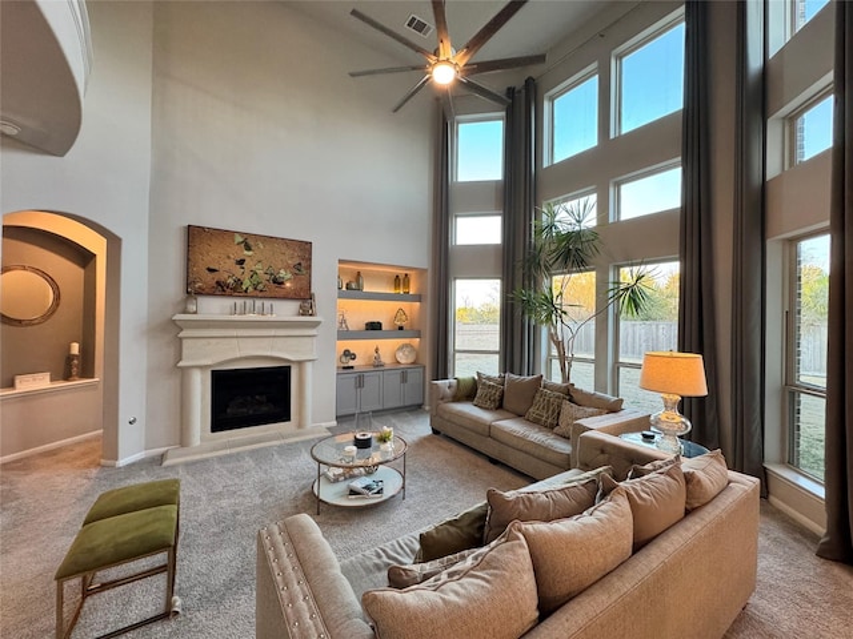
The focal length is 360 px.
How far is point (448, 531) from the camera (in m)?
1.358
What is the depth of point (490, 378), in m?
4.586
